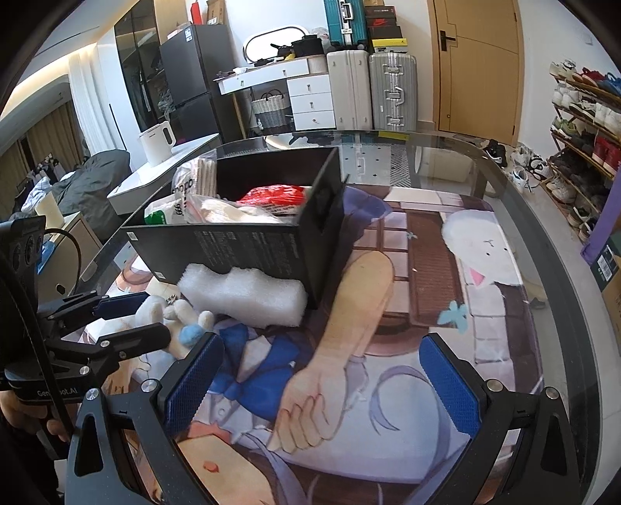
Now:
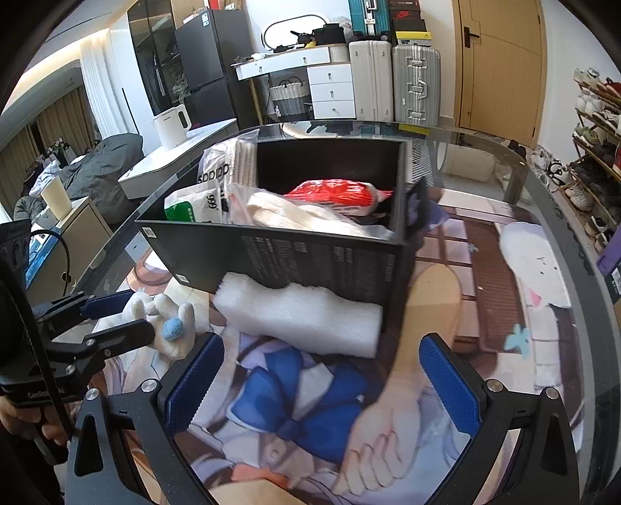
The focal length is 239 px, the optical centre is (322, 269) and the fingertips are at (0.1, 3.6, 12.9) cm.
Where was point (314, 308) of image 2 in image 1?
[247, 285]
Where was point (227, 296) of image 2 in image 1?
[187, 281]
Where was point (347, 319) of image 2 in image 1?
[273, 293]
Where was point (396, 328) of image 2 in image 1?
[328, 306]
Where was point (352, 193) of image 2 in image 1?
[287, 195]
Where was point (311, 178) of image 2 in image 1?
[258, 185]
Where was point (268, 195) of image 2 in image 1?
[213, 201]
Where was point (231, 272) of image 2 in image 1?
[192, 263]
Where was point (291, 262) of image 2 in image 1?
[229, 249]
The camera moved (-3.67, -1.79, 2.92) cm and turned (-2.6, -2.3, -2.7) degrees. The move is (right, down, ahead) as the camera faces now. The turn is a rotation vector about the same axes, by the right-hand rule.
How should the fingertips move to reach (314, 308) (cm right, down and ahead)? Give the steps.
Same point in image 1: (247, 285)
Lens distortion: small
With the camera's turn undone = (247, 285) rotated by (2.6, 2.3, 2.7) degrees = (257, 271)
Disparity in x = 257 - 314 = -57 px
Pixels from centre = 257 - 322 = -65 px
Depth = (focal length * move right - pixels from centre * move ahead) / disparity = (239 * (-3.67) - (-65) * 2.92) / (-57) = (-877.13 - (-189.8)) / (-57) = -687.33 / (-57) = 12.1 cm
Right of the camera = (x - centre x) * depth / focal length = (314 - 322) * 12.1 / 239 = -0.4 cm
Down from the camera = (y - centre y) * depth / focal length = (308 - 269) * 12.1 / 239 = 2.0 cm
Offset = (right, down, depth) - fingertips = (-0.4, 2.0, 12.1) - (0.1, 3.6, 12.9) = (-0.5, -1.6, -0.8) cm
Between the fingers? maybe
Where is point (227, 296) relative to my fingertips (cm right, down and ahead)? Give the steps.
Same point in image 1: (187, 281)
Lens distortion: large, but it has little effect on this depth
With the camera's turn undone = (187, 281) rotated by (2.6, 2.3, 2.7) degrees = (199, 264)
Disparity in y = 264 - 296 = -32 px
Pixels from centre = 264 - 269 = -5 px
Depth = (focal length * move down - pixels from centre * move ahead) / disparity = (239 * (-1.79) - (-5) * 2.92) / (-32) = (-427.81 - (-14.6)) / (-32) = -413.21 / (-32) = 12.9 cm
Right of the camera: about -5.4 cm
Down from the camera: about 1.6 cm
Offset = (right, down, depth) - fingertips = (-5.4, 1.6, 12.9) - (0.1, 3.6, 12.9) = (-5.5, -2.0, 0.0) cm
Between the fingers? no
